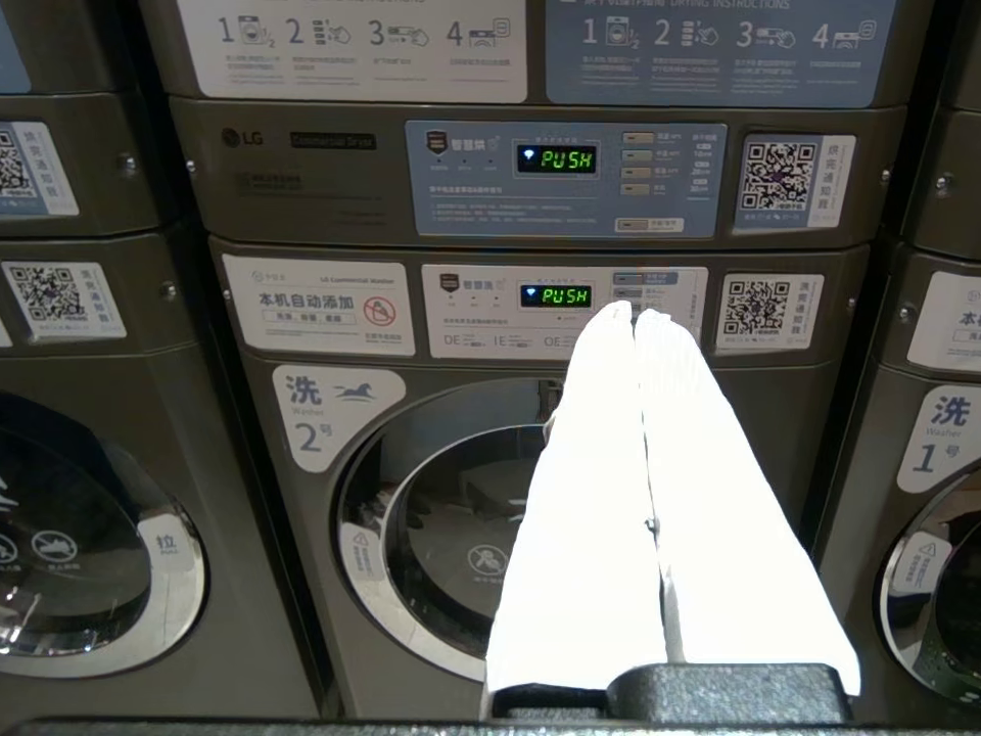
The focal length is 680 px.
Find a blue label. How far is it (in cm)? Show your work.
Location: (641, 52)
Edges: (547, 54), (884, 54)
Apparent size = 884 − 547 = 337 px
Actual size ≈ 28.2 cm
Depth = focal length × actual size / apparent size = 680 × 28.2 / 337 = 56.9 cm
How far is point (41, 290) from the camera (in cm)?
67.9
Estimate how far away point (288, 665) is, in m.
1.042
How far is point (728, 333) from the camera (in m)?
0.700
